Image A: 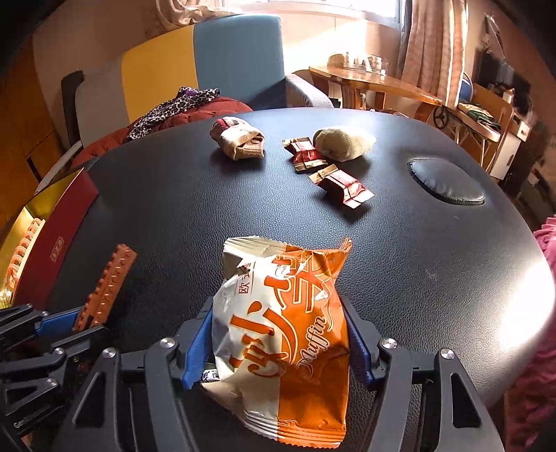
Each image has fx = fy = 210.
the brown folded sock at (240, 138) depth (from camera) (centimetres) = 25
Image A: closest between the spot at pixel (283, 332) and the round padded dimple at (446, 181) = spot at pixel (283, 332)
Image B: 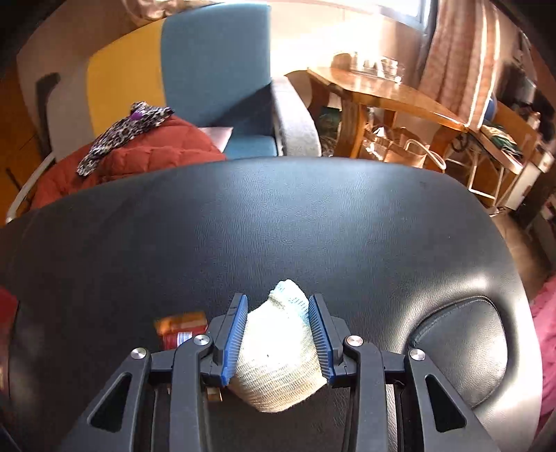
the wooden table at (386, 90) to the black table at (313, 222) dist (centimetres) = 66
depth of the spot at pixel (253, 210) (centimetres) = 21
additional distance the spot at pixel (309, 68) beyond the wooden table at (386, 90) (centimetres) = 17
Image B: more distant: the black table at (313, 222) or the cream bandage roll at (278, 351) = black table
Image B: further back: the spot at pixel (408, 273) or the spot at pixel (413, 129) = spot at pixel (413, 129)
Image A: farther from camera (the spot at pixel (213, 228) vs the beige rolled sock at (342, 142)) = beige rolled sock at (342, 142)
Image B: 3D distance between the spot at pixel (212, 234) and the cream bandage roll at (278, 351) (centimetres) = 13
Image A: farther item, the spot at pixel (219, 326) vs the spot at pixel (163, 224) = spot at pixel (163, 224)
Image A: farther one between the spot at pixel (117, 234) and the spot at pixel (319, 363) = spot at pixel (117, 234)
